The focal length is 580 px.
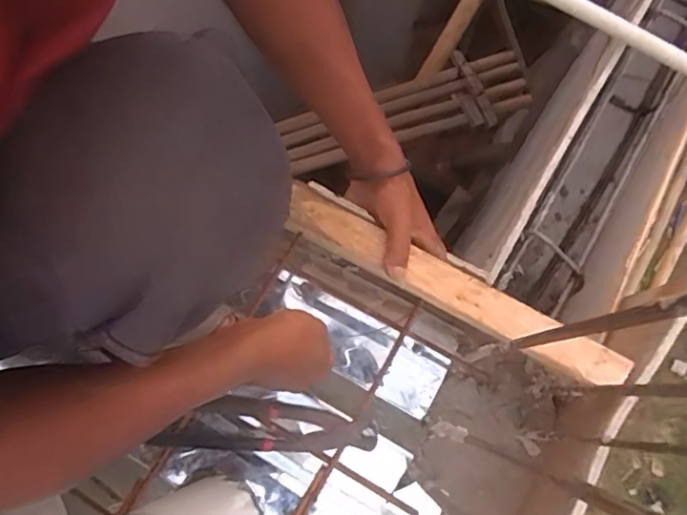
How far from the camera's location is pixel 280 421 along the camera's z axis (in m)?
0.577

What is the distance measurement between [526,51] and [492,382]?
233.4 cm

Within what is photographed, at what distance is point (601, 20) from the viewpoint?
0.718 meters

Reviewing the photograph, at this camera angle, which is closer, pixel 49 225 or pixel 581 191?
pixel 49 225

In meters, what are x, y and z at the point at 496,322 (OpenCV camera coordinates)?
(0.139, 0.059, 0.530)

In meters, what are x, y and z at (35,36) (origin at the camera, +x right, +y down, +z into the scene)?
(-0.109, -0.078, 0.201)

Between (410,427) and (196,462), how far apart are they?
22.0 centimetres

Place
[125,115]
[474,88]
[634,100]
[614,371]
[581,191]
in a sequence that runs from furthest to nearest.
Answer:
[474,88]
[634,100]
[581,191]
[614,371]
[125,115]

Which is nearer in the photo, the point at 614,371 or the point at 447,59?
the point at 614,371

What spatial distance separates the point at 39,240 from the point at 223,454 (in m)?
0.407

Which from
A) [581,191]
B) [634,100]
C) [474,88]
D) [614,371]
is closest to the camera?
[614,371]

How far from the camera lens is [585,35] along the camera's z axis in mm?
2108

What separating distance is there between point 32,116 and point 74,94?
18mm

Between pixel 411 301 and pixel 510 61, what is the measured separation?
2387 mm

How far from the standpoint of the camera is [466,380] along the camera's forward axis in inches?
24.76

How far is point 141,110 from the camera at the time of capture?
22.4 cm

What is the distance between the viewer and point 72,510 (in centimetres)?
54.6

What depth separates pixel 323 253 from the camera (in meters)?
0.676

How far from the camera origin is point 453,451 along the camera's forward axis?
1.981 ft

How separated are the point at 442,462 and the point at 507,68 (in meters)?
2.502

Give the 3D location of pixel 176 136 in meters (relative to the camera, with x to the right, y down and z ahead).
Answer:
(-0.066, -0.047, 0.224)

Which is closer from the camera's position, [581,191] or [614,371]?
[614,371]

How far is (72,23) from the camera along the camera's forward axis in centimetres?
21.0
